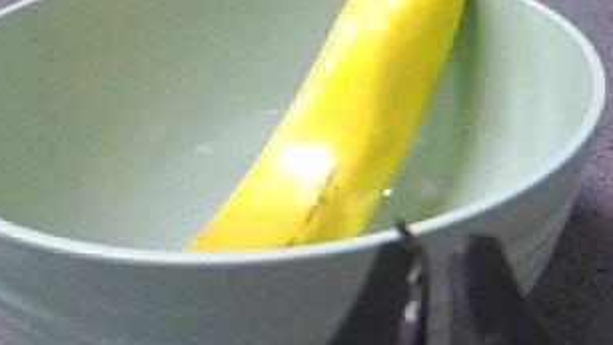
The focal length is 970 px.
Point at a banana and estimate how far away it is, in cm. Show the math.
Location: (326, 166)
Opposite edges: (309, 76), (409, 140)
Size in the image = sqrt((409 - 309)**2 + (140 - 76)**2) = 119 px
True size ~ 4.0 cm
Distance from the camera = focal length * true size / size in the image = 970 * 4.0 / 119 = 32.6 cm
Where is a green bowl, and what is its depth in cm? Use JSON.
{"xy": [86, 126], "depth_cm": 34.2}
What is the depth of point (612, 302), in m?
0.339
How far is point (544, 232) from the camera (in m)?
0.242
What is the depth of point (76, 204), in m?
0.327
